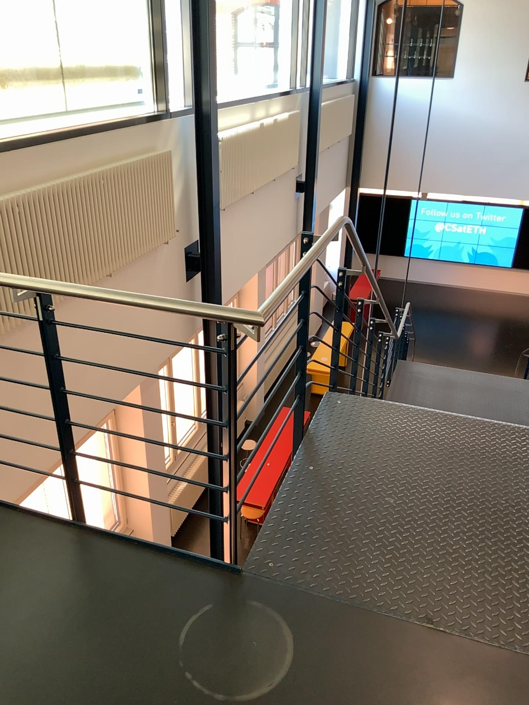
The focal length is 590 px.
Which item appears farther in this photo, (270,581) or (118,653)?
(270,581)

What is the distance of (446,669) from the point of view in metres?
1.72

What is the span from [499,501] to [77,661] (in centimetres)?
165

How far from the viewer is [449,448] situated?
8.78 ft

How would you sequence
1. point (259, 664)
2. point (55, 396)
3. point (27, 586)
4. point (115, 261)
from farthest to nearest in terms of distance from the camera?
1. point (115, 261)
2. point (55, 396)
3. point (27, 586)
4. point (259, 664)

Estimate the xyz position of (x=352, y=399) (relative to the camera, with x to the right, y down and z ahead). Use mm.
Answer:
(457, 279, 3000)

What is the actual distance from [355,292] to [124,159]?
6.63ft

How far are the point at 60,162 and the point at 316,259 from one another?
2085 millimetres

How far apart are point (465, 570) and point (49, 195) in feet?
9.93

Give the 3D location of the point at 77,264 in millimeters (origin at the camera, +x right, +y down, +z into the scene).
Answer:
(-1246, -538, 3918)

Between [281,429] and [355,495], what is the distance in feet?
1.32

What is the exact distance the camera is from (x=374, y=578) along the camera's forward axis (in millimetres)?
2006

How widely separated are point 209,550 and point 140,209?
3.28 metres

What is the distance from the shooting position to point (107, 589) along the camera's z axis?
1.95 m

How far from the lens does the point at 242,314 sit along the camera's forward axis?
1615 millimetres

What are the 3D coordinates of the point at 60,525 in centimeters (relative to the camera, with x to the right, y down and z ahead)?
(-77, 68, 221)

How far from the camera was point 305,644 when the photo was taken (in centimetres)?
177

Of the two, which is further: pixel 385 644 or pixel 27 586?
pixel 27 586

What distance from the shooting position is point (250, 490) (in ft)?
7.09

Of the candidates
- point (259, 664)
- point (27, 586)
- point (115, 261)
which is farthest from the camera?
point (115, 261)

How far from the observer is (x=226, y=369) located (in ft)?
5.92

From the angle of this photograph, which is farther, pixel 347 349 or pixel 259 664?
pixel 347 349

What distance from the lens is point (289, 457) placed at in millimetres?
2574
